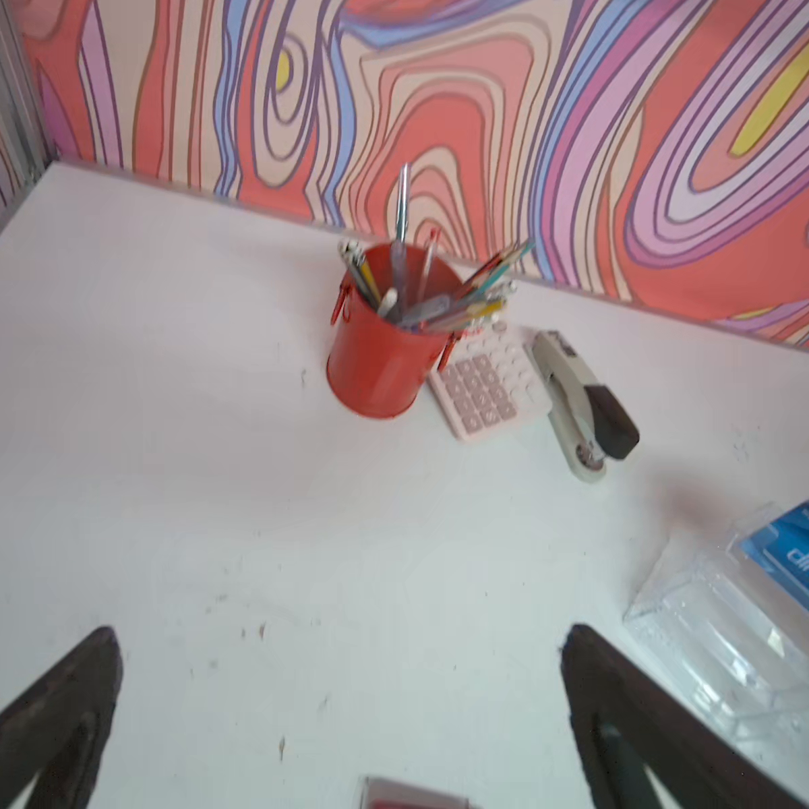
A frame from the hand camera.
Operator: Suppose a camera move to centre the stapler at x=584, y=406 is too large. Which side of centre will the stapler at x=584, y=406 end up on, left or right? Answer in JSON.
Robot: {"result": "left"}
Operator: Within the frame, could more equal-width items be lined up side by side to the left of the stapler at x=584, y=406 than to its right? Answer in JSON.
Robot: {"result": "yes"}
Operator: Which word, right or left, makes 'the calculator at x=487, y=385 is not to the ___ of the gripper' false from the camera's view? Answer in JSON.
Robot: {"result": "right"}
